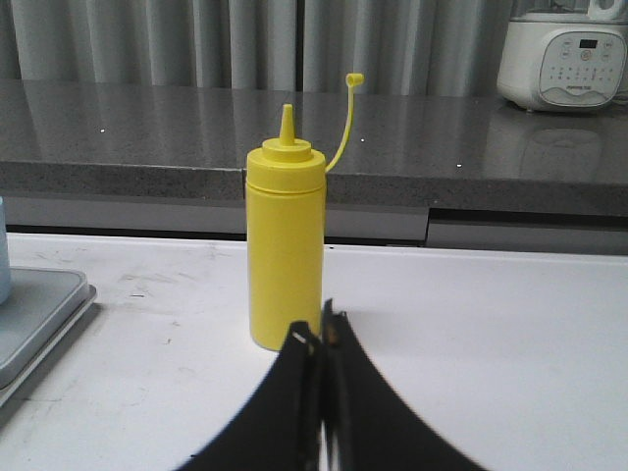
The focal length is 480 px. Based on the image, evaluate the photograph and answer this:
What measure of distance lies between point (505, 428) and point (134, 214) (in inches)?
18.38

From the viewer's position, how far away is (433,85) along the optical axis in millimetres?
1173

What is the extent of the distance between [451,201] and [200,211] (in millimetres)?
303

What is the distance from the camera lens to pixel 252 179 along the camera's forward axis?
34.8 cm

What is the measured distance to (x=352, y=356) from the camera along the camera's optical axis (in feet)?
0.30

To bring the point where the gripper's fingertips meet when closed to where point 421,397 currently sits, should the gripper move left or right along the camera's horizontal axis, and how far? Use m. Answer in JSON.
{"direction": "right", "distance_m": 0.080}

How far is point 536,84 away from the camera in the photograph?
88.2 centimetres

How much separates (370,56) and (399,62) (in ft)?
0.24

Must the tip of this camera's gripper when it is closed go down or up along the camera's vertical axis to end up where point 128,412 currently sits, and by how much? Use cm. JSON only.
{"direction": "down", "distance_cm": 10.2}

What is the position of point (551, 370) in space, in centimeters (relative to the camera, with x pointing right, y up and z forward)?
(19.7, -12.0, 39.8)

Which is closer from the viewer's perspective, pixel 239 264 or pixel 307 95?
pixel 239 264

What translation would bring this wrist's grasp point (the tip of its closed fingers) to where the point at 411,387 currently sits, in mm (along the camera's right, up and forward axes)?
(75, -95, 261)

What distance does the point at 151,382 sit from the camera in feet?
1.23

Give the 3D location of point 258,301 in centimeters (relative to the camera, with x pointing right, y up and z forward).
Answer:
(-4.3, -6.4, 39.6)

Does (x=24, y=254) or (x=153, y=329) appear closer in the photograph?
(x=153, y=329)

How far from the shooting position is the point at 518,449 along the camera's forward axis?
1.065 feet

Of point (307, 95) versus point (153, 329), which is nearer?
point (153, 329)

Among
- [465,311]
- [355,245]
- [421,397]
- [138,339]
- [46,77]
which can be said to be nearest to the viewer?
[421,397]

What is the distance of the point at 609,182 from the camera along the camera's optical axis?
0.56 meters

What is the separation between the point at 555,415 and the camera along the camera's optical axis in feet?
1.16

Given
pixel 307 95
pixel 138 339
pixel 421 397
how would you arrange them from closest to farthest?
pixel 421 397 < pixel 138 339 < pixel 307 95

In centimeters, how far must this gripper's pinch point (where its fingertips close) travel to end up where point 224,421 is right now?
25.6

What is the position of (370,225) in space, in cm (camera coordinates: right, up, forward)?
(7.4, -0.1, 60.0)

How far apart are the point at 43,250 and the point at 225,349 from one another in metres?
0.29

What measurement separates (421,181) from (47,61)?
1.02 meters

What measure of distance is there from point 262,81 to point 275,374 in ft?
3.79

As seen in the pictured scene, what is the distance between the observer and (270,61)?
1.14 meters
